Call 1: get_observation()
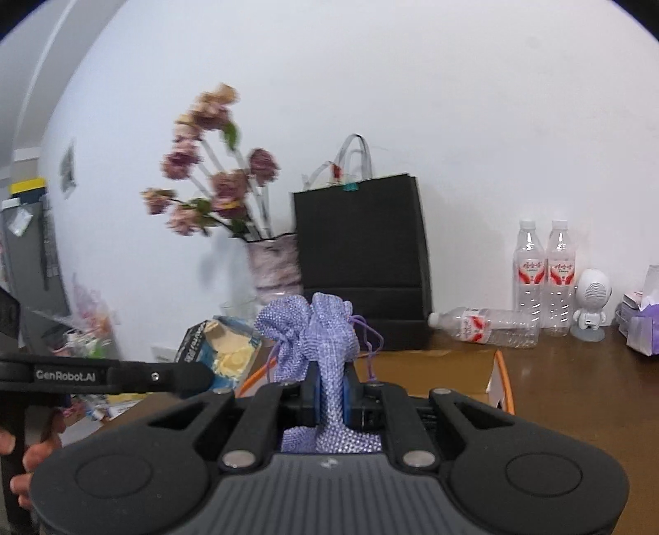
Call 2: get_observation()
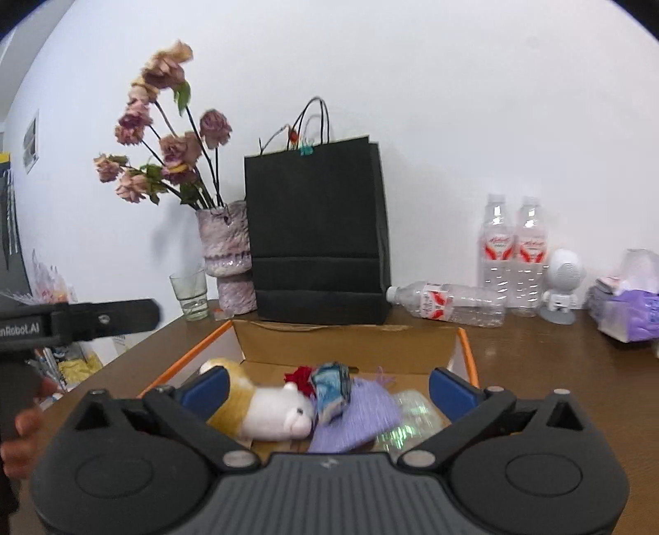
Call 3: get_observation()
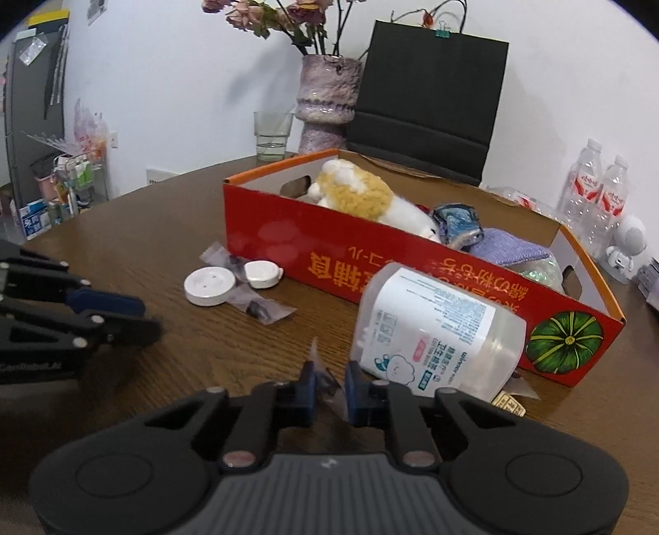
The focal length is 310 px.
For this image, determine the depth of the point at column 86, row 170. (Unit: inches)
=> 43.4 inches.
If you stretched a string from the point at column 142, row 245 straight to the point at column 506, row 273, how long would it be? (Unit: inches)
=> 13.1 inches.
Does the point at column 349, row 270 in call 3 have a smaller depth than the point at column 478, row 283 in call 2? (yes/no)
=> Yes.
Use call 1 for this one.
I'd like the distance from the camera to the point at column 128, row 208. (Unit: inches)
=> 42.8 inches.
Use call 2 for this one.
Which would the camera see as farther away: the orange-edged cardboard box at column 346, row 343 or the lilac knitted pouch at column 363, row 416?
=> The orange-edged cardboard box.
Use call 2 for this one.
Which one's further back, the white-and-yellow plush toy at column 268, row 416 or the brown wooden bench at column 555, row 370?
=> The brown wooden bench.
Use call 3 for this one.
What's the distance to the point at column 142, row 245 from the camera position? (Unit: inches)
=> 11.0 inches.
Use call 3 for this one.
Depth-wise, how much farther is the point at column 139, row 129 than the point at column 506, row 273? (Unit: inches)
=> 33.1 inches.
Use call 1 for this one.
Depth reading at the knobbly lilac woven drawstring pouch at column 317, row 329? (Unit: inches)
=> 6.1 inches.
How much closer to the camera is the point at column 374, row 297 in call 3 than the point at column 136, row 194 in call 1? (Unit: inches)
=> 34.9 inches.
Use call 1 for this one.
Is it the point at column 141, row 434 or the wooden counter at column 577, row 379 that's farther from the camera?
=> The wooden counter at column 577, row 379.
